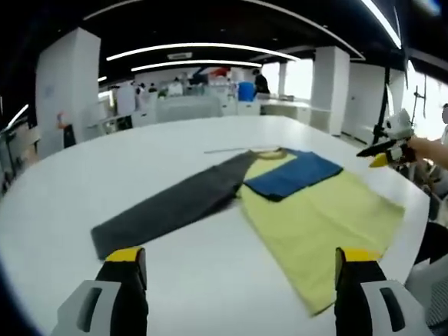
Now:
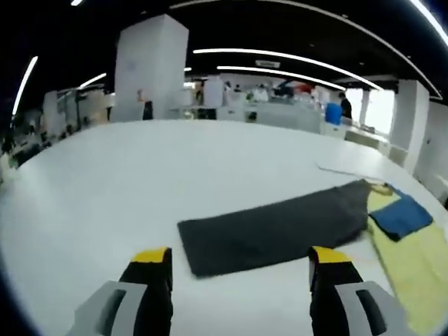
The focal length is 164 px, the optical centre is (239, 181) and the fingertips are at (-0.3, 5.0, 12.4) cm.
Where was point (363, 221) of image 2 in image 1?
[233, 190]
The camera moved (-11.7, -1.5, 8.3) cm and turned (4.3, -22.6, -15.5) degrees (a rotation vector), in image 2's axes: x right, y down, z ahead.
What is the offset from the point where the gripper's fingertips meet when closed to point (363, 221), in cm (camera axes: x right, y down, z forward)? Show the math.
Same point in image 1: (233, 190)
Lens distortion: too large to triangulate
Depth by eye ≈ 22.7 cm
Right of the camera ≈ 22.6 cm
Down from the camera ≈ 7.1 cm
Offset = (right, down, depth) - fingertips = (22.6, 7.1, 22.7) - (-0.3, 5.0, 12.4) = (22.9, 2.1, 10.3) cm
Would the fingertips close on that exact spot? no
